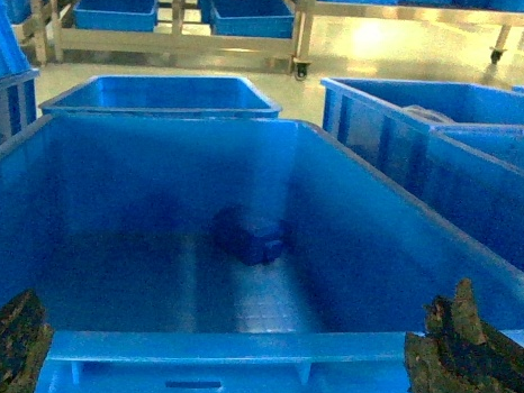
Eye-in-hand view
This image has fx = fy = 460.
Relative to the end effector, the big blue container at (162, 367) falls on the left.
The gripper's vertical error to the big blue container at (162, 367), expressed in its own frame, is 5.7 centimeters down.
Along where the gripper points, the separation between its tips and the big blue container at (162, 367) is 3.4 centimeters.
